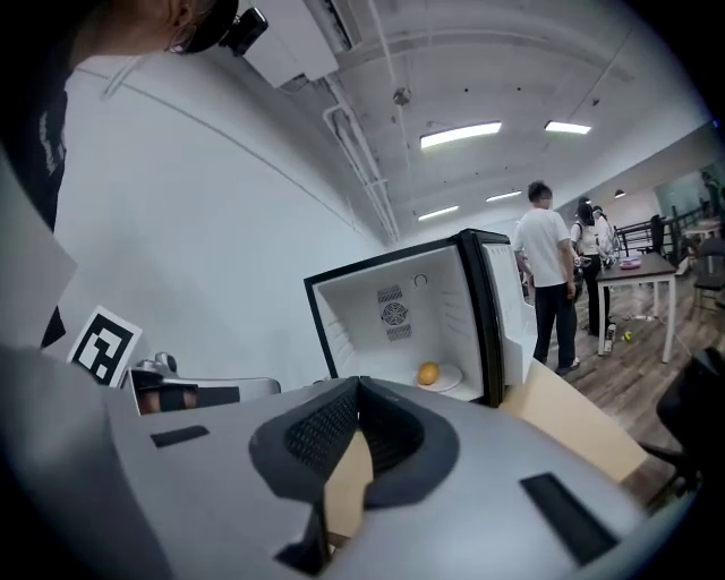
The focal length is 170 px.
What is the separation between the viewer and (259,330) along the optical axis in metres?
0.61

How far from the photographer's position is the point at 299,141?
4.169 feet

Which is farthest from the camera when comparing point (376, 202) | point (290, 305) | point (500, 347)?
point (376, 202)

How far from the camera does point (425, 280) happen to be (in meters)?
0.56

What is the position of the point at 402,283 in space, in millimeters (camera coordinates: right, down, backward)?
(138, -27, -576)

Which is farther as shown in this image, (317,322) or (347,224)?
(347,224)

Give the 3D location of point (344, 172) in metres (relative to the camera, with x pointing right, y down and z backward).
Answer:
(-0.275, -1.859, -2.344)

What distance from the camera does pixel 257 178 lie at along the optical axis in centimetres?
73.9

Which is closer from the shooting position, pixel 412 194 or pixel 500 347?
pixel 500 347

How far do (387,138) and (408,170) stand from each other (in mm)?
888

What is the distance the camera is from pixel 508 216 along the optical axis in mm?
3530

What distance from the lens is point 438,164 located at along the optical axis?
2.74m

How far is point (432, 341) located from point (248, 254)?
0.81 metres

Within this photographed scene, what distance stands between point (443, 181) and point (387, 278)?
4.06 meters

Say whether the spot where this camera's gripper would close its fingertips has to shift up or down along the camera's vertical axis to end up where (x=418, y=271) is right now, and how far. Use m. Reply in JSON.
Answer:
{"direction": "up", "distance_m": 0.123}

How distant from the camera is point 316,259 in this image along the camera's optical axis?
1.17 meters

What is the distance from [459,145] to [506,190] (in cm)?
221.2

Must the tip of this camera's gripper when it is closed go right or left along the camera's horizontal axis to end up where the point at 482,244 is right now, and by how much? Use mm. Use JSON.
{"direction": "right", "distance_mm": 278}

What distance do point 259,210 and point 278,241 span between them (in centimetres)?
18.9

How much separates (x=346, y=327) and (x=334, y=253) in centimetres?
105.6

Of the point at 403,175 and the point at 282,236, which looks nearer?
the point at 282,236

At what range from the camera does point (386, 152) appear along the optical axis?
235.5cm

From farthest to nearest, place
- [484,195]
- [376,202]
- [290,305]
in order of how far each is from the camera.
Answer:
[484,195] > [376,202] > [290,305]

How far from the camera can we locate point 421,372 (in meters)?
0.49

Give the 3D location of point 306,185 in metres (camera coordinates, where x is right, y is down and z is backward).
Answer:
(-0.465, -0.883, -1.244)

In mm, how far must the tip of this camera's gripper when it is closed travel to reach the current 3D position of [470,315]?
367

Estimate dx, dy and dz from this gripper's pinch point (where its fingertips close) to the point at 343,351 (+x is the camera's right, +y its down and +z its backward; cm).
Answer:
(-4.8, 12.4, -37.7)
